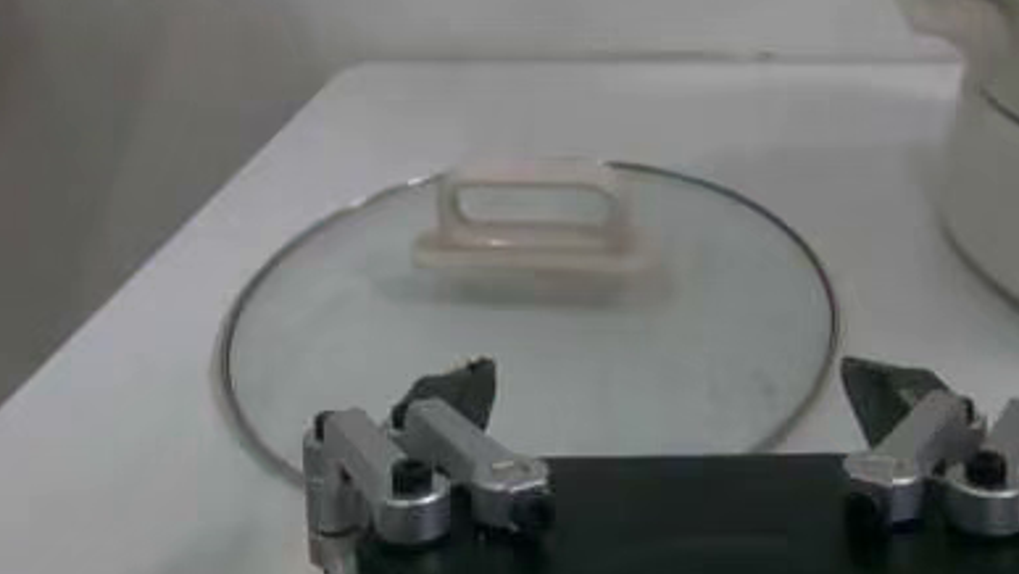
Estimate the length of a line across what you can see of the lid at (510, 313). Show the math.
Physical size ≈ 28.4 cm
Endpoints: (222, 331), (829, 295)
Apparent size = √((829 - 222)² + (331 - 295)²) = 608 px
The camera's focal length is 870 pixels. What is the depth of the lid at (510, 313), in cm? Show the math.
Depth = focal length · physical size / apparent size = 870 · 28.4 / 608 = 40.6 cm
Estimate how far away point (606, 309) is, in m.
0.410
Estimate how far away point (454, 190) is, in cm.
39.6
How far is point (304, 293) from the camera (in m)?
0.424
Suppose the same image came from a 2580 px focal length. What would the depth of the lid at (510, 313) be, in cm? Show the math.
Depth = focal length · physical size / apparent size = 2580 · 28.4 / 608 = 120.5 cm
